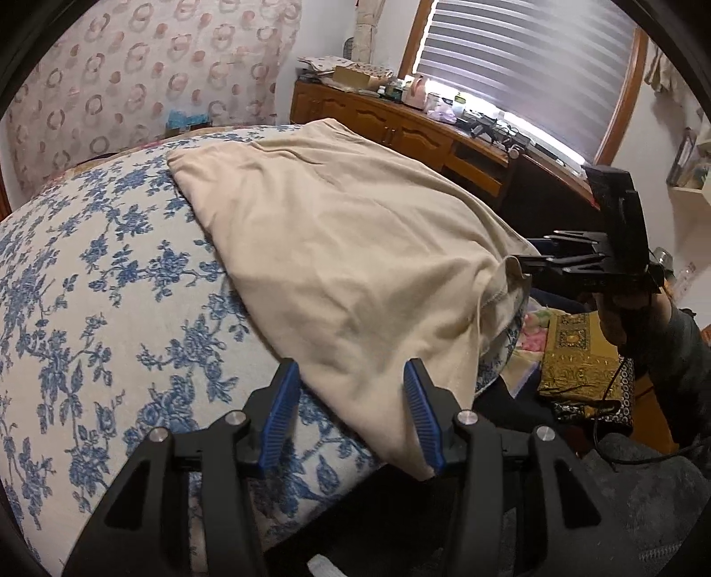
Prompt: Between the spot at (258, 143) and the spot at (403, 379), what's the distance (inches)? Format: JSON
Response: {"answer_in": 12.7}

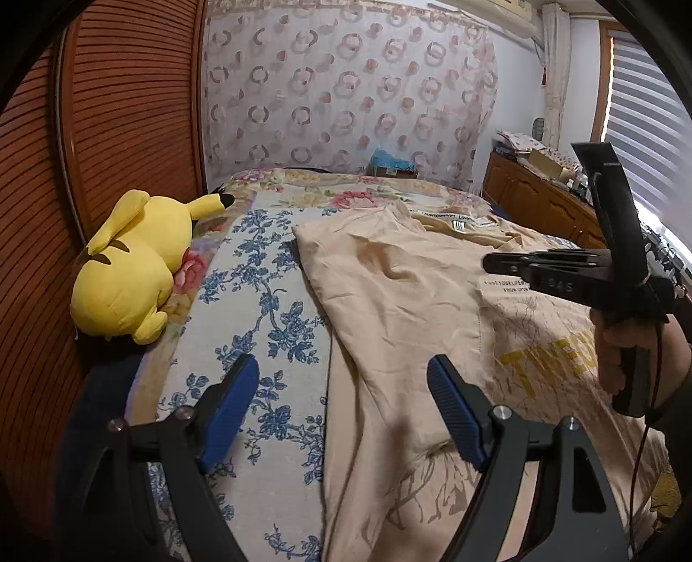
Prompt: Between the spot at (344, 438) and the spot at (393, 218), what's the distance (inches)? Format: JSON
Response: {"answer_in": 10.7}

